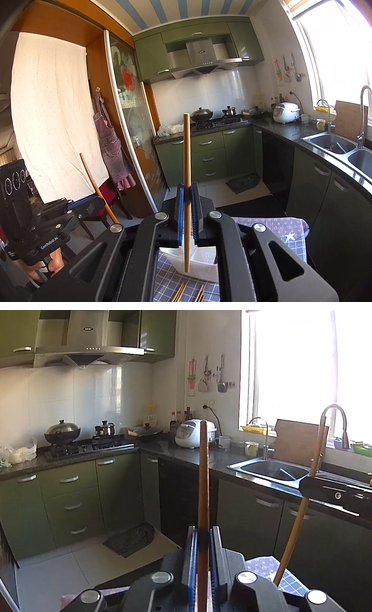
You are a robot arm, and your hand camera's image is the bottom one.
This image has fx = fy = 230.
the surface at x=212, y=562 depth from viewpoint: 8.6 centimetres
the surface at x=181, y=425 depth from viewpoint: 179.6 centimetres
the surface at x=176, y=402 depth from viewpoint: 215.0 centimetres
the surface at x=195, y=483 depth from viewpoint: 137.4 centimetres
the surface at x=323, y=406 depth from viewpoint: 127.3 centimetres
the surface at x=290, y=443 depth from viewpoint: 136.8 centimetres
